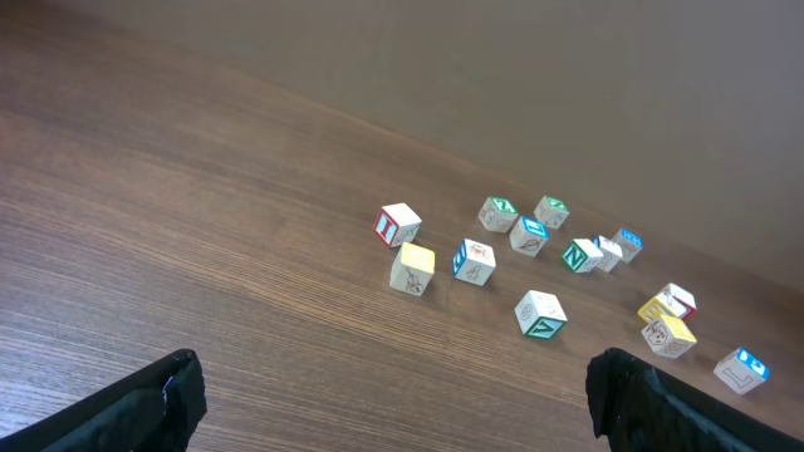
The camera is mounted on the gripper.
Moving straight along its axis, the tool tip reaches the level of the top cube at (x=397, y=224) after 27 centimeters.
The pale wooden cube at (x=415, y=263) is located 25 centimeters from the end effector's fingertips.
The left/right displacement of the white cube at (x=472, y=263) relative to the tool tip is 6 centimeters to the right.
Ignoring sideways offset, the white cube at (x=472, y=263) is ahead of the fingertips along the tool axis by 26 centimeters.
